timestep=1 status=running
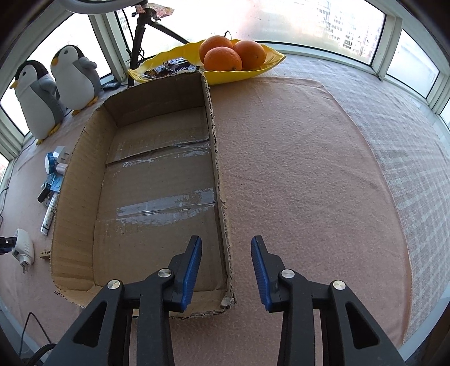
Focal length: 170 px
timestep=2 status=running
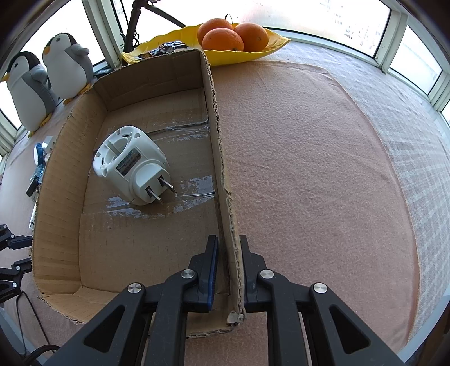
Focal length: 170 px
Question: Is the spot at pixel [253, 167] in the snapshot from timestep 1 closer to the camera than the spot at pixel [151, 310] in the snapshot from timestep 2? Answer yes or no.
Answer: No.

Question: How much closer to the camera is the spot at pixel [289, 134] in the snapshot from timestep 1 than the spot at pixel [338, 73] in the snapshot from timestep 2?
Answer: 0.033 m.

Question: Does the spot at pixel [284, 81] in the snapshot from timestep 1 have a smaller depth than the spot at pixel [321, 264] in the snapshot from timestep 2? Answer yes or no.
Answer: No.

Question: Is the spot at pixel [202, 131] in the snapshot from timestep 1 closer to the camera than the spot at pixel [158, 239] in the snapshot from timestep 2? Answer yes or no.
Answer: No.

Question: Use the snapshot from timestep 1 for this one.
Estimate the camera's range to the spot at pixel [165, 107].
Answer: About 0.227 m.

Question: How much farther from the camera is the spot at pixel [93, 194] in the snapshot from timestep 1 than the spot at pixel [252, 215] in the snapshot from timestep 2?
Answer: 0.033 m.

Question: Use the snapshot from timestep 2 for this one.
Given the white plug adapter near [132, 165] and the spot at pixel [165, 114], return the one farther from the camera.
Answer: The spot at pixel [165, 114].

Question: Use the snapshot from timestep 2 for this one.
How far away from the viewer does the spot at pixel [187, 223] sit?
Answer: About 0.135 m.

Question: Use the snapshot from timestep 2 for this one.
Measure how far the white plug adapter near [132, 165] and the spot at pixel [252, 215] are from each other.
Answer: About 0.101 m.

